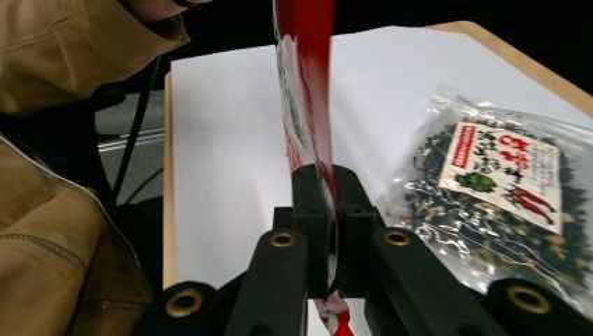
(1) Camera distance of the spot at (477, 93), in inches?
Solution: 16.3 in.
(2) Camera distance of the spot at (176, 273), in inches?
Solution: 10.3 in.
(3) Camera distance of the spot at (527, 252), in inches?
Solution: 9.4 in.
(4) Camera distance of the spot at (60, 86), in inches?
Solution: 12.5 in.
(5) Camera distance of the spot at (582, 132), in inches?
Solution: 13.6 in.
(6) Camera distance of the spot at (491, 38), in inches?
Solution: 21.5 in.
